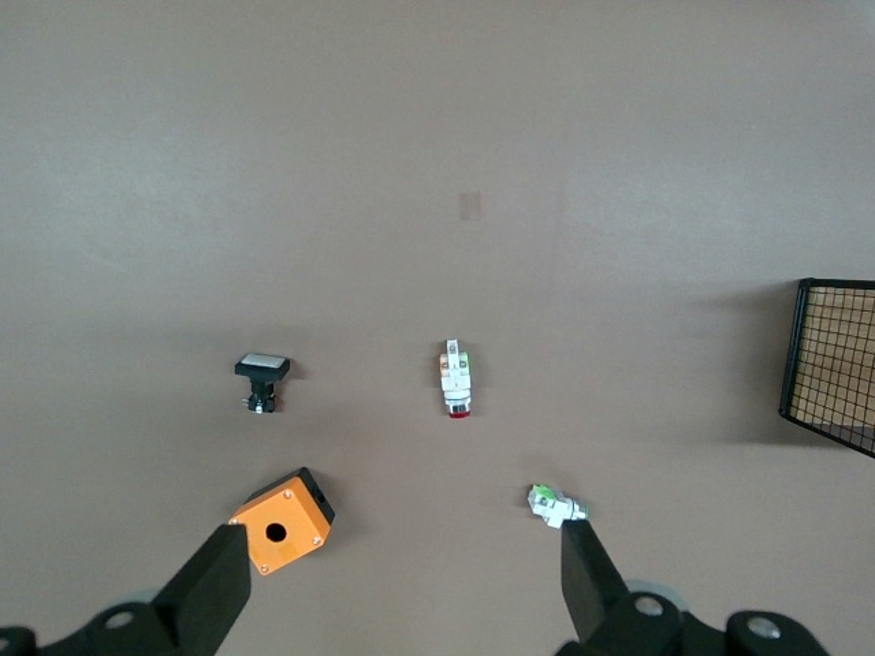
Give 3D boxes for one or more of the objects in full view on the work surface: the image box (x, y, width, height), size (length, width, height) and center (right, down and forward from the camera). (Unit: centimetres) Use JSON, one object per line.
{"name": "white electrical connector", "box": [440, 339, 32, 79], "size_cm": [7.7, 2.9, 3.6], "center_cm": [2.0, 5.3, 56.9]}

